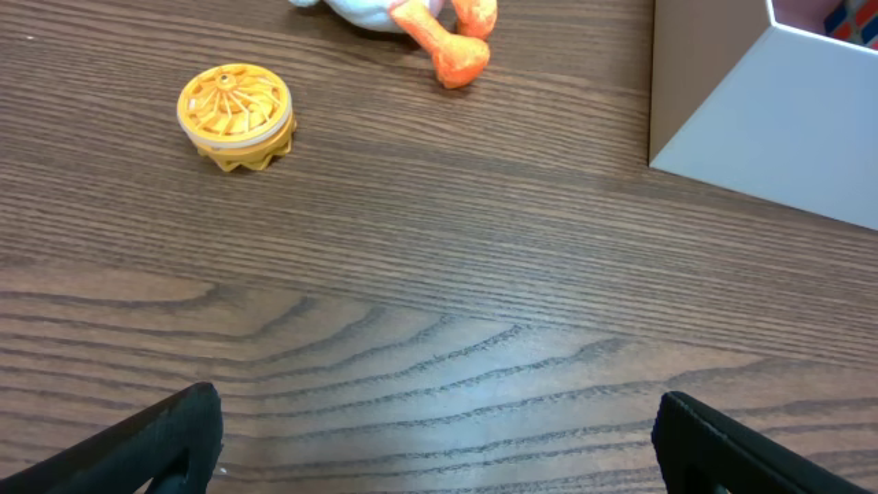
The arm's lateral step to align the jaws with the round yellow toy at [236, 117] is 9.3 cm to the left.
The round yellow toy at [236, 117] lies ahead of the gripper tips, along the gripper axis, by 13.6 cm.
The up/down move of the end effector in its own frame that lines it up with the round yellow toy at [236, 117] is 3.7 cm up.
